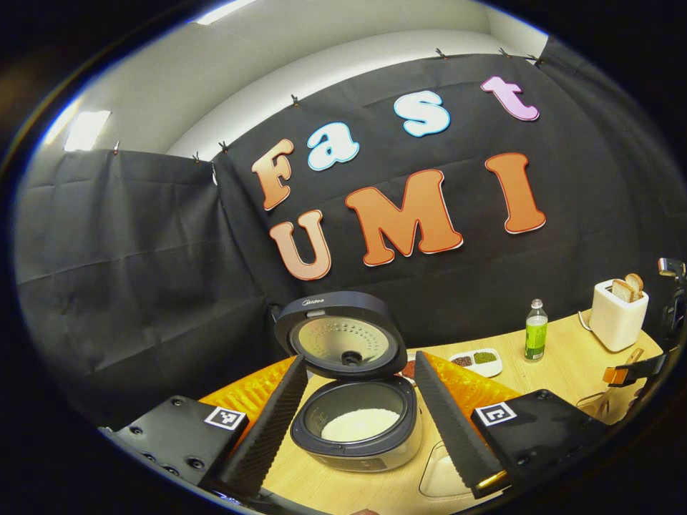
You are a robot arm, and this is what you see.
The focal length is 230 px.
The distance from the camera to point 500,169 minus the distance to point 425,415 comes out to 18.5 centimetres.
From the viewpoint of this photo, point 504,313 is 62.9 centimetres away.
The camera's distance to point 436,95 comes out to 58.7 centimetres.
Measured from the camera, the closer of point 278,221 and point 543,297 is point 543,297.
The camera sees point 221,185 at a depth of 115.2 centimetres.
